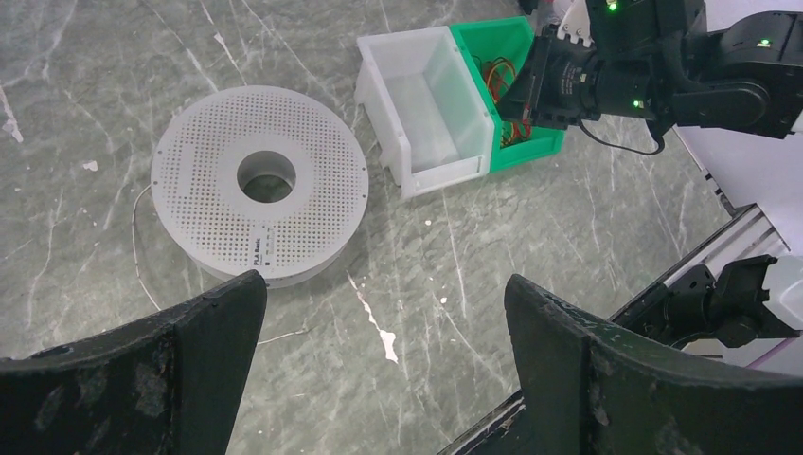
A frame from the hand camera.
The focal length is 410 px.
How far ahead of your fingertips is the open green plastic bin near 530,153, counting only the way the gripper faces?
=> Roughly 337 mm ahead of the tips.
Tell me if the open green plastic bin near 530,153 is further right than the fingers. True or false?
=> true
